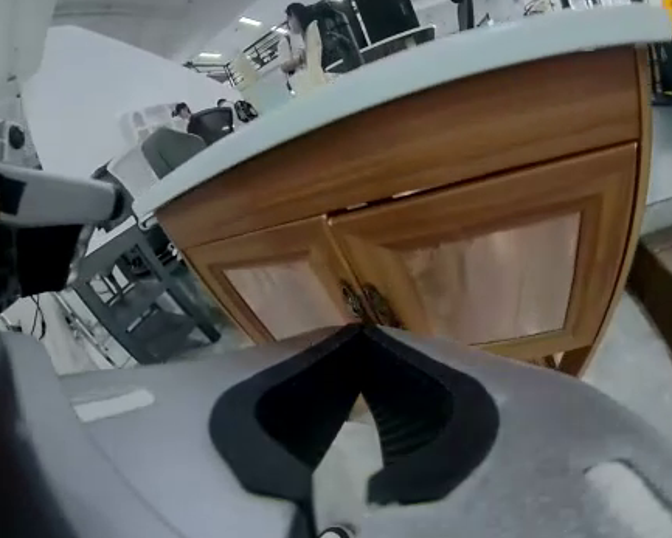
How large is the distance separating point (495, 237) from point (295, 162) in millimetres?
175

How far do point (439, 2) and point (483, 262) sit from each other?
21.610ft

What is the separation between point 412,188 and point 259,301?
270 millimetres

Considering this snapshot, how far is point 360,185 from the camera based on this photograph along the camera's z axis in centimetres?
16.9

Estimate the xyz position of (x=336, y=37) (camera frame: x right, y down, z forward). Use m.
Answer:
(-0.011, -0.401, 0.289)

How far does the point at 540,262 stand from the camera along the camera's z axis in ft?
0.548

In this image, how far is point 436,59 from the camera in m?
0.085

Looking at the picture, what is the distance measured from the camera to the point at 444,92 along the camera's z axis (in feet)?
0.351

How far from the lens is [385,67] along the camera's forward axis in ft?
0.315

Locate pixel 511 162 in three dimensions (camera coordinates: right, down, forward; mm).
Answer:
(119, -68, 121)

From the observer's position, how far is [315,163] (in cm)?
16.9

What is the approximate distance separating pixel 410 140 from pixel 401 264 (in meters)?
0.111

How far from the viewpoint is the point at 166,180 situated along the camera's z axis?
225 mm

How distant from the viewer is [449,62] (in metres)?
0.085

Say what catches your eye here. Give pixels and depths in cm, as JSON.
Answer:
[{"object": "cabinet door", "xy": [502, 264], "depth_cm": 18.0}]

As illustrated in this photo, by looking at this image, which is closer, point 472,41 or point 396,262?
point 472,41

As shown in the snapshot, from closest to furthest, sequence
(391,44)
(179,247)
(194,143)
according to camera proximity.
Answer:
(179,247) < (391,44) < (194,143)

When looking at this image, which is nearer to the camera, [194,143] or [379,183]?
[379,183]
